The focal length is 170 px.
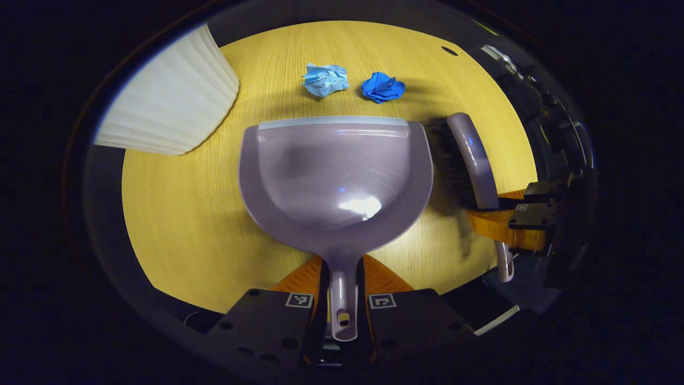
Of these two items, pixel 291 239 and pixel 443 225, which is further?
pixel 443 225

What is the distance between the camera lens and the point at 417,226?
20.8cm

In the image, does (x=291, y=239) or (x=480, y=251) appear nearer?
(x=291, y=239)

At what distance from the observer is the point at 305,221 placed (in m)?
0.17

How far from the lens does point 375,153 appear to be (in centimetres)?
17.0

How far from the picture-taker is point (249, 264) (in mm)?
188

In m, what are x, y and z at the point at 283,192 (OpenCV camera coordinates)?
(-0.059, -0.003, 0.169)

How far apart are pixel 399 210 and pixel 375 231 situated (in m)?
0.03

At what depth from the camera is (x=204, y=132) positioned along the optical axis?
15.8 centimetres

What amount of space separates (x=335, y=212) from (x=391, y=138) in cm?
10.4

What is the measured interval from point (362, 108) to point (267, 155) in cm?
13.6

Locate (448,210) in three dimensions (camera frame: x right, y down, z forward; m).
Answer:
(0.155, 0.025, 0.212)

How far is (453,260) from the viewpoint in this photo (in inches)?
8.60

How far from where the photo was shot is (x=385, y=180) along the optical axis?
0.572ft

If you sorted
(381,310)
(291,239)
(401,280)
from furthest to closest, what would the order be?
(291,239)
(401,280)
(381,310)

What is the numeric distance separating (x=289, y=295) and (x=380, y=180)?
14.5 cm

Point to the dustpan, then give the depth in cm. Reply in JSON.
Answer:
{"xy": [335, 176], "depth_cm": 17.5}

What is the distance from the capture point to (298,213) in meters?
0.17

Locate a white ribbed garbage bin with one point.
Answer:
[171,101]

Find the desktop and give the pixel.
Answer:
[176, 214]
